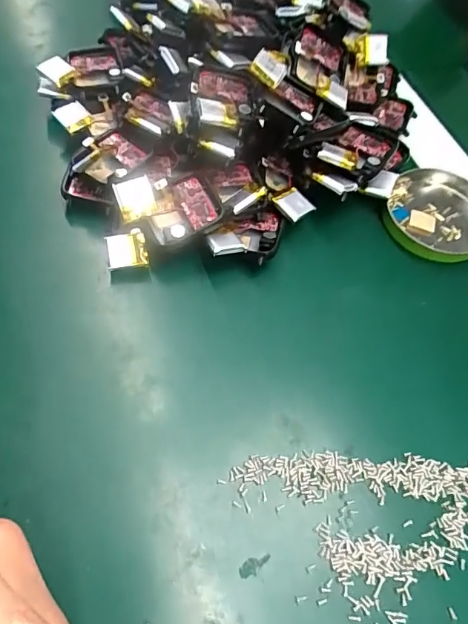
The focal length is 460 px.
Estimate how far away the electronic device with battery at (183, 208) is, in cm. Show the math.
Endpoints: (151, 232), (214, 195)
Real size: about 3.9 cm
Apparent size = sqrt((214 - 151)^2 + (232 - 195)^2) = 73 px
Depth = focal length * real size / apparent size = 460 * 3.9 / 73 = 24.6 cm
